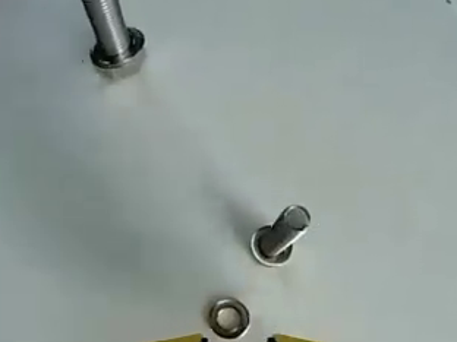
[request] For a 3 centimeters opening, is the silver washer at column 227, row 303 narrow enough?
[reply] Yes.
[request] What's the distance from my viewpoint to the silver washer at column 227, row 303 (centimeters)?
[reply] About 13.5 centimeters.
